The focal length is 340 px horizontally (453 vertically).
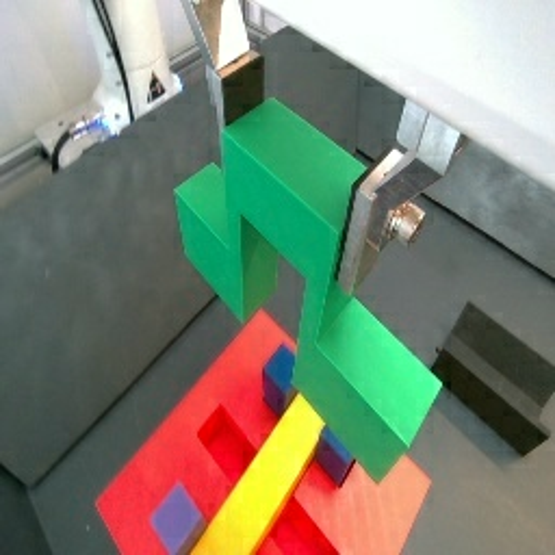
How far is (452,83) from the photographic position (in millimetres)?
64

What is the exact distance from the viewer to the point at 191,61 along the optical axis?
89.5cm

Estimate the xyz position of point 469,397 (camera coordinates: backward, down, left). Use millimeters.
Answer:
(-406, 107, -240)

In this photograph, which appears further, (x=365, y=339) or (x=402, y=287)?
(x=402, y=287)

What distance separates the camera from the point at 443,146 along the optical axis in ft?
0.296

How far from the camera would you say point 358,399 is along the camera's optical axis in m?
0.160

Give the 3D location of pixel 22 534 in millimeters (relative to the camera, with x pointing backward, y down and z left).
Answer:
(-322, 182, 237)

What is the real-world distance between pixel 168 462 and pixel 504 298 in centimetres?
48.7

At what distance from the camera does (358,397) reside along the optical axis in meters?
0.159

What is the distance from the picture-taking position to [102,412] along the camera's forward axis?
16.45 inches

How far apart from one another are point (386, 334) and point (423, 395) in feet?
0.091

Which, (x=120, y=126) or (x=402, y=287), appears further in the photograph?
(x=120, y=126)

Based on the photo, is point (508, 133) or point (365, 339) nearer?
point (508, 133)

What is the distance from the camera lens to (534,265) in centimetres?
52.2

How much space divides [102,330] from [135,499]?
162 mm

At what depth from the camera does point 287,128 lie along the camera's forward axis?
0.155m

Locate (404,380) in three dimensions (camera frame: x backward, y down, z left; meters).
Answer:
(-0.162, 0.036, -0.064)

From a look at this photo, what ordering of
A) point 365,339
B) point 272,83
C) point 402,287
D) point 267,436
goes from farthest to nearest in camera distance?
point 272,83 → point 402,287 → point 267,436 → point 365,339

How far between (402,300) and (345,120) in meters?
0.288

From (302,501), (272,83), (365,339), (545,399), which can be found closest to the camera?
(365,339)

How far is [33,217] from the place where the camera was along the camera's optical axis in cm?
37.1

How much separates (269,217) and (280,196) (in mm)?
14

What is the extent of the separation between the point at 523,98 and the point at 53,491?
18.62 inches
